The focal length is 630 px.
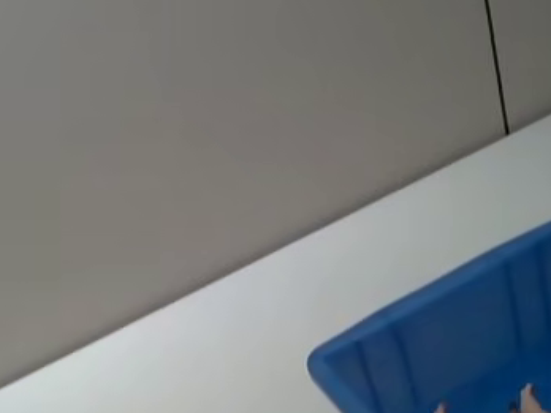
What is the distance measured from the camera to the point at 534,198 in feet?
1.706

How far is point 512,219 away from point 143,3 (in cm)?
33.4

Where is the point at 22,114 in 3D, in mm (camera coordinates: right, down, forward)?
(-190, -69, 471)

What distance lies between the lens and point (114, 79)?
1.614 ft

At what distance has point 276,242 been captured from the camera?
58.6 centimetres

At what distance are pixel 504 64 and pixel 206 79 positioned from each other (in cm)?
30.7

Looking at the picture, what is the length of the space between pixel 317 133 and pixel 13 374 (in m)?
0.338

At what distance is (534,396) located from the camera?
32.9 cm

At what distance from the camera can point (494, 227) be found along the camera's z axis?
50.0 cm

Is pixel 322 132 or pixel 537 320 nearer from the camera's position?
pixel 537 320

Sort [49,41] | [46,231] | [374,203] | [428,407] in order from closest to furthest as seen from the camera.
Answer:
[428,407]
[49,41]
[46,231]
[374,203]

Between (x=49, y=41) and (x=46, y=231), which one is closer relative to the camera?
(x=49, y=41)

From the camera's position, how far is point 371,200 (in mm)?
616

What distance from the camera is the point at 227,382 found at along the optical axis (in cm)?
42.6

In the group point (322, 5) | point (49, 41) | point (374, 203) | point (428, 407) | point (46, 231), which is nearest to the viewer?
point (428, 407)

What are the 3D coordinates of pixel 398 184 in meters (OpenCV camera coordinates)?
(0.121, -0.021, 0.623)

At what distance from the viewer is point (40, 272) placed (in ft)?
1.656

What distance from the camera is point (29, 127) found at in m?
0.475

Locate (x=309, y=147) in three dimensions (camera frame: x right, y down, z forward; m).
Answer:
(0.031, -0.052, 0.574)

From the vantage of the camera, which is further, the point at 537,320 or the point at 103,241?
the point at 103,241

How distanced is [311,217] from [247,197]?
6.9cm

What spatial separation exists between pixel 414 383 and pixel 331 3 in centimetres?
34.3

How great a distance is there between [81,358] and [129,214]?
126 millimetres
